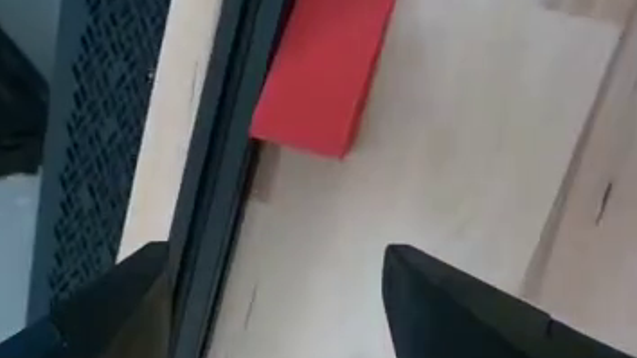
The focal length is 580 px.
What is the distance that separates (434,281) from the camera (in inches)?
3.51

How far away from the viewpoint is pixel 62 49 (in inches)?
19.96

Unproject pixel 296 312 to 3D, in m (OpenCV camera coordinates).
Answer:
(-0.009, 0.049, 0.216)

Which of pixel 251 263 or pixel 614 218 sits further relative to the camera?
pixel 251 263

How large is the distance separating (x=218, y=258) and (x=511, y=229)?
0.097m

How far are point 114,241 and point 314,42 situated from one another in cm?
41.4

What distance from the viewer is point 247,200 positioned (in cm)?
21.1

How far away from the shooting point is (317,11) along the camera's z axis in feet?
0.611

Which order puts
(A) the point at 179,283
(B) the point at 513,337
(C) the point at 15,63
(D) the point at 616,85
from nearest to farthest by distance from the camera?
(B) the point at 513,337 → (D) the point at 616,85 → (A) the point at 179,283 → (C) the point at 15,63

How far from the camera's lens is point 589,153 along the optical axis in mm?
190

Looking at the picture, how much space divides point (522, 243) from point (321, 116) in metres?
0.077

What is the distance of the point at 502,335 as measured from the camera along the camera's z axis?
7.2 centimetres

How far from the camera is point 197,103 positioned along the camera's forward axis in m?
0.197

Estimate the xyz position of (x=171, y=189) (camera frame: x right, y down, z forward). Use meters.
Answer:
(-0.053, 0.004, 0.205)

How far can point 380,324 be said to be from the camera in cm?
21.1

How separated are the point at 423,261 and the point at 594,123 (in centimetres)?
11.4

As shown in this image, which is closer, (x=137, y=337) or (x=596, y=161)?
(x=137, y=337)
